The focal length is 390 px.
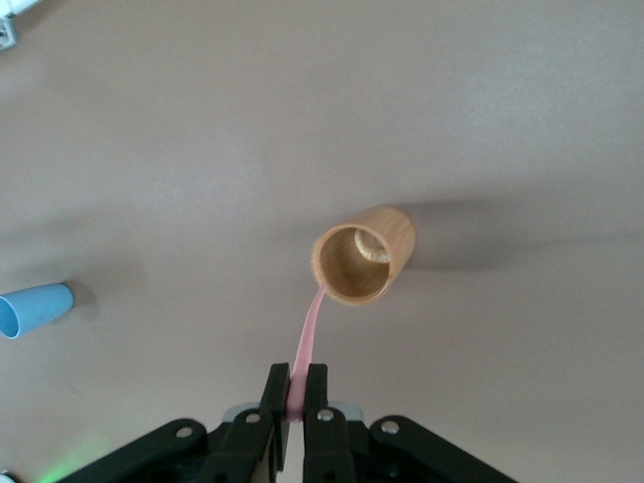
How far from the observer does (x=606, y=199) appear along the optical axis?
387 millimetres

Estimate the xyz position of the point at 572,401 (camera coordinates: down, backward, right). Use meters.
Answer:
(0.184, -0.445, 0.286)

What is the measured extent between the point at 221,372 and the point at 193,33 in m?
0.514

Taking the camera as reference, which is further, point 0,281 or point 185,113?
point 0,281

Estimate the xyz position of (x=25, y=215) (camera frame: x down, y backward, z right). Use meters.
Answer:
(-0.053, -0.747, -0.580)

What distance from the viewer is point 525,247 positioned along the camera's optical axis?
1.397ft

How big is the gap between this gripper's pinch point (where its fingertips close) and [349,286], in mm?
261

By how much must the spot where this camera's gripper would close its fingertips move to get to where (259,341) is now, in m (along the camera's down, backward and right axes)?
(0.092, -0.437, -0.090)

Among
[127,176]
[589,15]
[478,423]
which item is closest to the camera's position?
[589,15]

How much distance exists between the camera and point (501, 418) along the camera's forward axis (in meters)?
0.482

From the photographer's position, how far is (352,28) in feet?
1.447

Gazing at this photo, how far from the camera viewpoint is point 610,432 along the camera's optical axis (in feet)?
1.434

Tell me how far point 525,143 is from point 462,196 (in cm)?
8.3

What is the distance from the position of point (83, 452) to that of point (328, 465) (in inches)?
41.24

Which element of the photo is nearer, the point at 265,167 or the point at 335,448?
the point at 335,448

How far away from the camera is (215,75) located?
1.711ft

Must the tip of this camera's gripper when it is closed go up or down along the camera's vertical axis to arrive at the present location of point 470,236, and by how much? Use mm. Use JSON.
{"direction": "up", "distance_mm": 67}

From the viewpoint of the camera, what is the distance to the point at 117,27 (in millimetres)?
565

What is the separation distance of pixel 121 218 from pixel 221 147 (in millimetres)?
243

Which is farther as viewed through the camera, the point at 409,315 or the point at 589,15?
the point at 409,315

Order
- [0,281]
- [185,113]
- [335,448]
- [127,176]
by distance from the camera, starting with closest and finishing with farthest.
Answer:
[335,448]
[185,113]
[127,176]
[0,281]

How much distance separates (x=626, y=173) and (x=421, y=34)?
25.0 centimetres

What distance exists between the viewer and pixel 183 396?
697 millimetres

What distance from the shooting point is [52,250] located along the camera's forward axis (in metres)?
0.740

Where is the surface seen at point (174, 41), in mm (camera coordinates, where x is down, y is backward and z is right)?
(-279, -534, -207)

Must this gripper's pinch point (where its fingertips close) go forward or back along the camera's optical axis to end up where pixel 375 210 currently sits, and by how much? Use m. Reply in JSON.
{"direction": "forward", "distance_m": 0.291}

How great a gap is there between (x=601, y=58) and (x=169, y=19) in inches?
20.39
